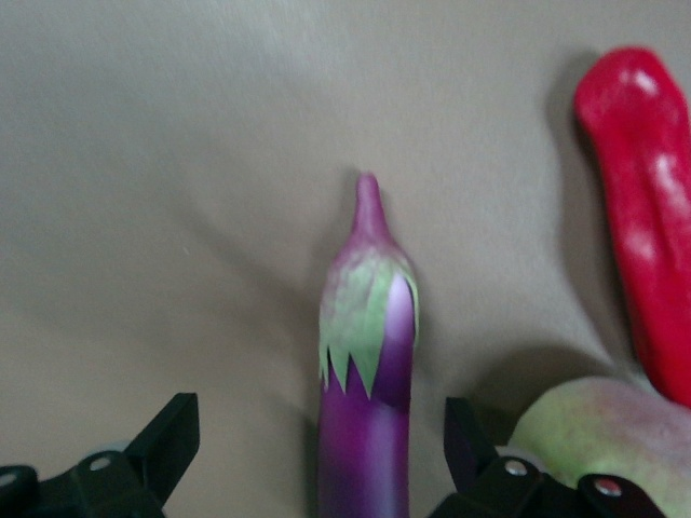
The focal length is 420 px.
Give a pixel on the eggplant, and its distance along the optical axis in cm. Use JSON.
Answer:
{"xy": [367, 409], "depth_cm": 14.5}

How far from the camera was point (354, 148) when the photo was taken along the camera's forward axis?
0.540 ft

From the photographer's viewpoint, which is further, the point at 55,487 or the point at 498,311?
the point at 498,311

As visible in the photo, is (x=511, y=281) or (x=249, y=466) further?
(x=249, y=466)

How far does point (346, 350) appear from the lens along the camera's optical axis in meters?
0.142

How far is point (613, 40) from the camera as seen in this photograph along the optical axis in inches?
5.88

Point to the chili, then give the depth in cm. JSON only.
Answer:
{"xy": [642, 249], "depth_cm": 14.6}

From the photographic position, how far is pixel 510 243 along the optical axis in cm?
16.6

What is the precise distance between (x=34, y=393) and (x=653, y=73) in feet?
0.939

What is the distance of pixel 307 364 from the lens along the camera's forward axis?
0.185m

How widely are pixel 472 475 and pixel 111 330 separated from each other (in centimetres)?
16.3

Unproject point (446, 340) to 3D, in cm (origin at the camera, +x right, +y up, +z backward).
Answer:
(4.1, -3.2, -17.7)

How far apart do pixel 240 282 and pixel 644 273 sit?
0.508 ft

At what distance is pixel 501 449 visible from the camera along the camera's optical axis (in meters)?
0.120

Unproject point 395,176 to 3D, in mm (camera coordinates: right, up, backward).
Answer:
(18, 34, -165)

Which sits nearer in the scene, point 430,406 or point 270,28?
point 270,28

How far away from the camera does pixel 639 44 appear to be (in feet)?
0.488

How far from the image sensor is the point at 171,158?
0.172m

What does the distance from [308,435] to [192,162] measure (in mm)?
130
